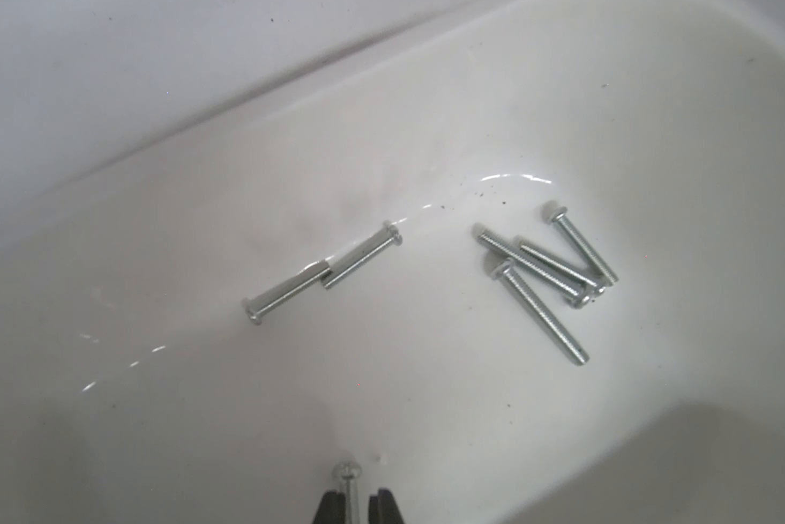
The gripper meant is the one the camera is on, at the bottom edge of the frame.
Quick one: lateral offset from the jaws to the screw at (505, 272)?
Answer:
5.4cm right
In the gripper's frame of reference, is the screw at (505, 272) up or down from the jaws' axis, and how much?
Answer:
3.6cm up
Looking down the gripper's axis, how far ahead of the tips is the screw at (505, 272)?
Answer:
6.1cm
